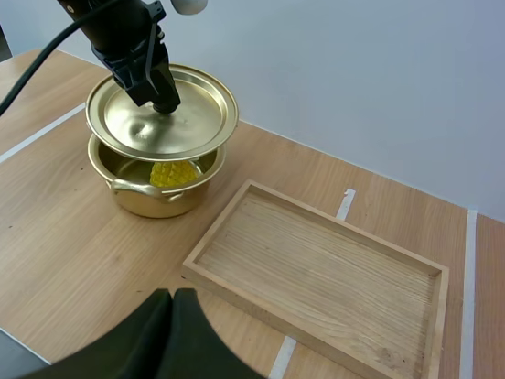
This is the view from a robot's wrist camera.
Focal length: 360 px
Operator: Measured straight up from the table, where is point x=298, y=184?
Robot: It's 0 millimeters up.
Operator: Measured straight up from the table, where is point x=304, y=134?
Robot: Its height is 18 millimeters.
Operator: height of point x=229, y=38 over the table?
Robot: Its height is 127 millimeters.
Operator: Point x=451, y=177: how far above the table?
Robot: Its height is 37 millimeters.
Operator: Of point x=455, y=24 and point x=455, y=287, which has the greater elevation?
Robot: Point x=455, y=24 is higher.
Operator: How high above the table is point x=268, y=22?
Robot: Its height is 163 millimeters.
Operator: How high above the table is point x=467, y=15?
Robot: Its height is 226 millimeters.
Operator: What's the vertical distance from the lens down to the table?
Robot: It's 345 millimeters up.
